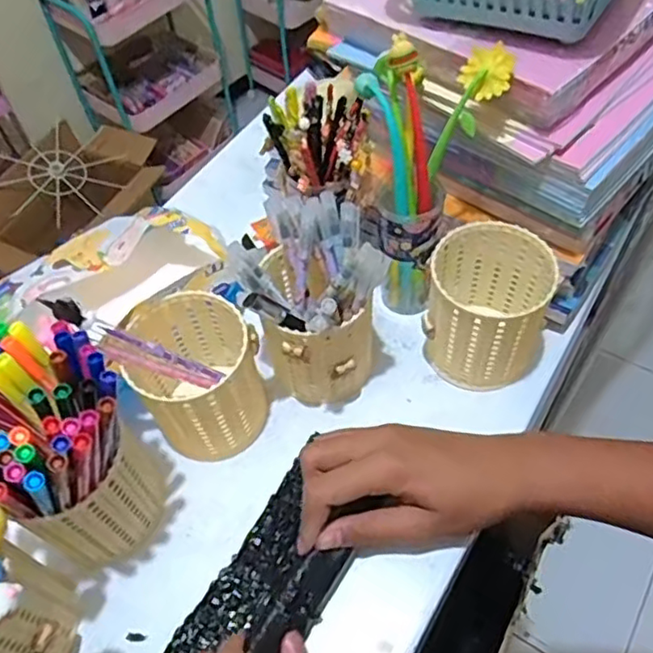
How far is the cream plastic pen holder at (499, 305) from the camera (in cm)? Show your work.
Edge pixels: (491, 221), (491, 390)
Actual span: about 12.7 cm
Span in pixels = 390 - 221 = 169 px
Focal length: about 630 px
Distance = focal length * actual span / span in pixels = 630 * 12.7 / 169 = 47.3 cm
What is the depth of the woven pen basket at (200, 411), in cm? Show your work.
Edge pixels: (197, 290), (197, 461)
Actual span: about 12.4 cm
Span in pixels = 461 - 290 = 171 px
Distance = focal length * actual span / span in pixels = 630 * 12.4 / 171 = 45.7 cm
